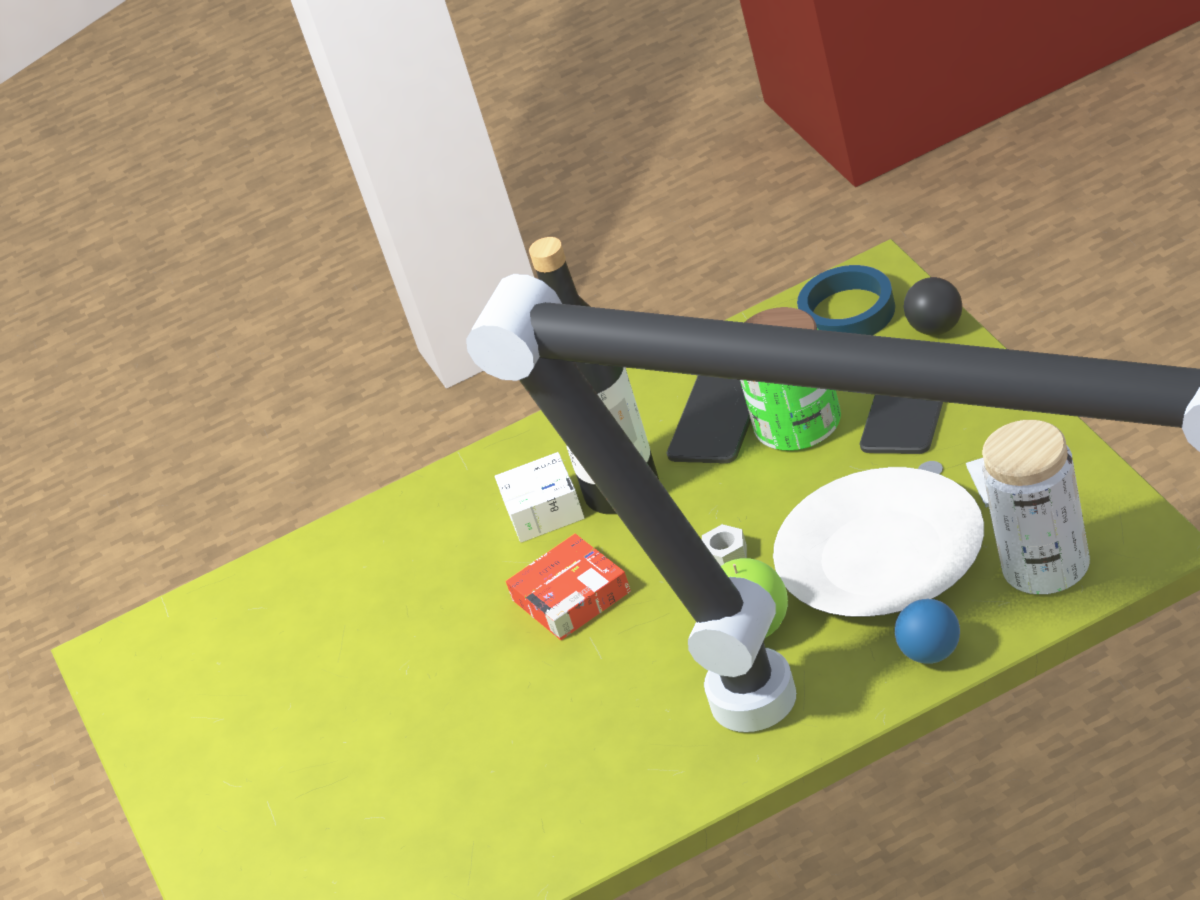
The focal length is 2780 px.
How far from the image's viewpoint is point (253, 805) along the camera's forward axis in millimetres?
2510

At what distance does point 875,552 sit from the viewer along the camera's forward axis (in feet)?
8.39

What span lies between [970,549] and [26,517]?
1942 millimetres

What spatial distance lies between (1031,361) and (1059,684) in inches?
51.78

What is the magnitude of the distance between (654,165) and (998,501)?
79.30 inches

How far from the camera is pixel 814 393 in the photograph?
8.701ft

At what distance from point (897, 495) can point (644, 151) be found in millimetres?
1867

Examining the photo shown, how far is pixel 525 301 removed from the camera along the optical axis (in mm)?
2216

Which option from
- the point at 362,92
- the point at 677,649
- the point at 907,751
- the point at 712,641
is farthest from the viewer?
the point at 362,92

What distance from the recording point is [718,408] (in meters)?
2.76

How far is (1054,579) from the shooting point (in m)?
2.45

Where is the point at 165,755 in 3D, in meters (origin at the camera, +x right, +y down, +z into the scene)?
(-0.405, 0.285, 2.587)

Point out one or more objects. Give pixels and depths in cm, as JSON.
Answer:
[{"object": "plate", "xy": [878, 541], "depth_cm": 256.7}]

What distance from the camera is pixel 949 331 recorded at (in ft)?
9.10

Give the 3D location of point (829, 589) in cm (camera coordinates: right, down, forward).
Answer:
(20.9, 12.7, 253.0)

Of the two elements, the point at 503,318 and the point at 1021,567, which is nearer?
the point at 503,318

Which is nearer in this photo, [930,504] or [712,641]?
[712,641]

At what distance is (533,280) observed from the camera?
7.325 ft
